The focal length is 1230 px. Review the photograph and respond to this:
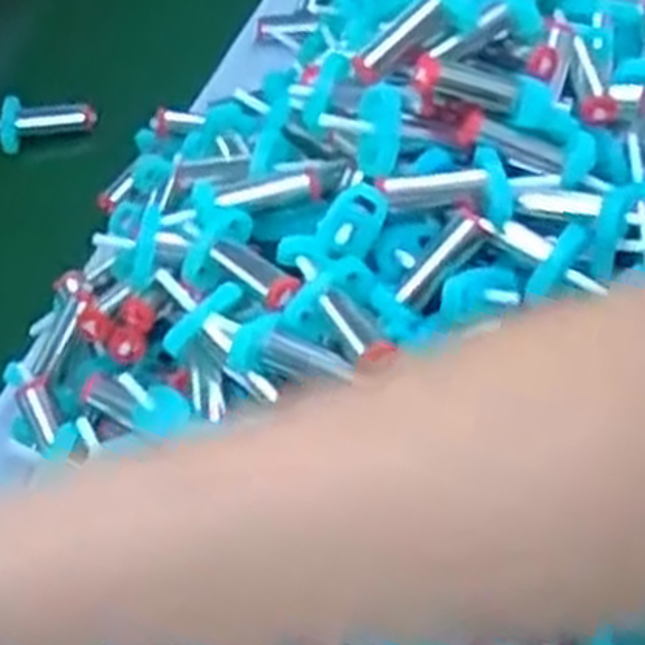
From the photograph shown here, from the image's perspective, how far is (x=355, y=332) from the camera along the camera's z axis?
0.39m

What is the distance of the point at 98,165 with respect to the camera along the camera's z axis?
0.96m

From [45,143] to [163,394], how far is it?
238mm

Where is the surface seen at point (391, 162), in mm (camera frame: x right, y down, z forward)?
(24, -56, 430)

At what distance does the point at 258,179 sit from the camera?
0.46 metres

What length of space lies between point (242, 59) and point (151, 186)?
13.0 centimetres

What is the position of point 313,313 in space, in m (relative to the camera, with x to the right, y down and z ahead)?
(-0.003, -0.003, 0.410)

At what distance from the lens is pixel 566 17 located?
0.48 m

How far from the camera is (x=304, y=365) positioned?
40.3 cm

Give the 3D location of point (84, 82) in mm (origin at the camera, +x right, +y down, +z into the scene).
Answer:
(-185, -185, 940)

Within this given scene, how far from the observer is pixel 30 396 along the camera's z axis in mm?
458

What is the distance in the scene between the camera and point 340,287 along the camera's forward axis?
1.333 ft

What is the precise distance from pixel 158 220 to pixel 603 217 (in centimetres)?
16.1

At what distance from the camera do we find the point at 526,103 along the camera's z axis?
433mm

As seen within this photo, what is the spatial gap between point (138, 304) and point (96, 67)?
0.53m

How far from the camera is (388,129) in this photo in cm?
42.4

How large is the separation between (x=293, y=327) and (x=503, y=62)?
0.428ft
